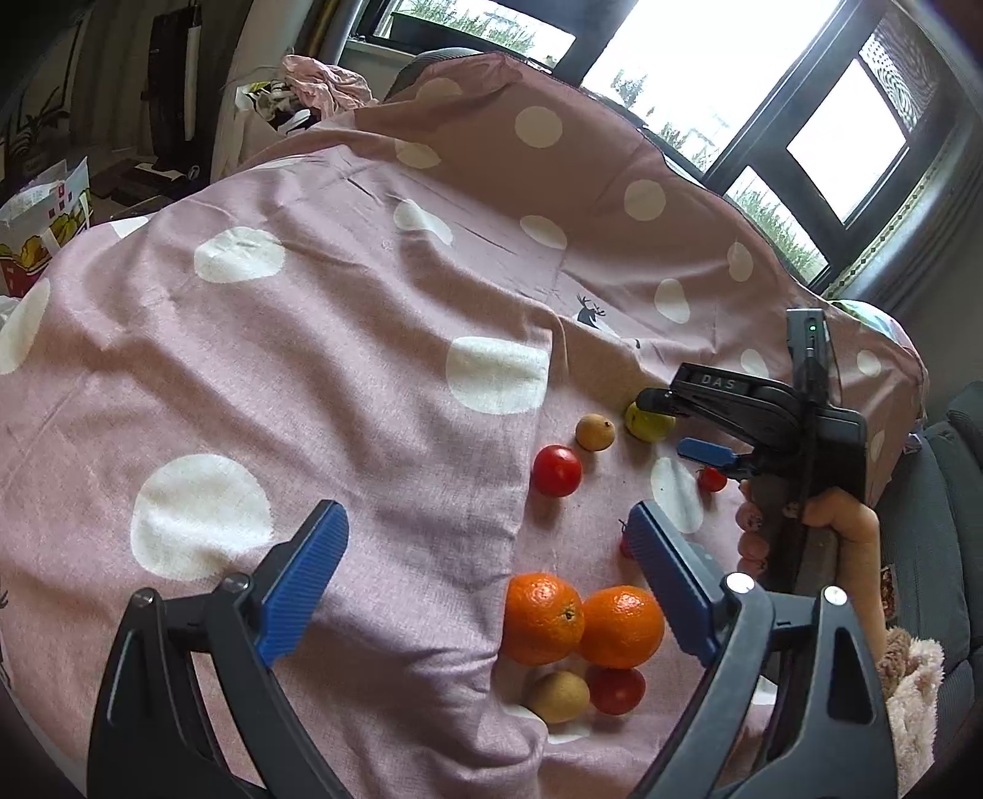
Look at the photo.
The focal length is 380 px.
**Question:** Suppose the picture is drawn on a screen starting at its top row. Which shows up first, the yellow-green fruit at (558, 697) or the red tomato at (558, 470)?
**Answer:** The red tomato.

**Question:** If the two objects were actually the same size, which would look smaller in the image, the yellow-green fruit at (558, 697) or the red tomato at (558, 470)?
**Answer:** The red tomato.

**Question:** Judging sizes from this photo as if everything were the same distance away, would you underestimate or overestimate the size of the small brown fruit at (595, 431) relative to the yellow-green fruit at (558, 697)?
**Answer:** Underestimate.

